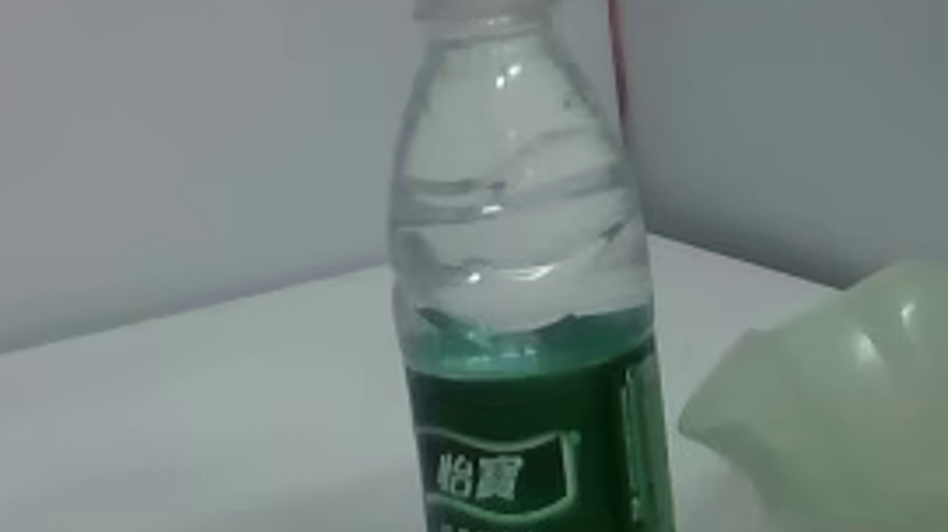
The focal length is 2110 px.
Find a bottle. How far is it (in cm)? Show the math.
Pixel: (519, 229)
Opposite edges: (396, 320), (647, 296)
Apparent size = √((647 − 396)² + (320 − 296)²) = 252 px
Physical size ≈ 5.7 cm
Depth = focal length × physical size / apparent size = 2110 × 5.7 / 252 = 47.7 cm
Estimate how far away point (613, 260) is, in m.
0.470
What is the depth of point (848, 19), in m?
0.776
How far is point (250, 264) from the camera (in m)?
0.895
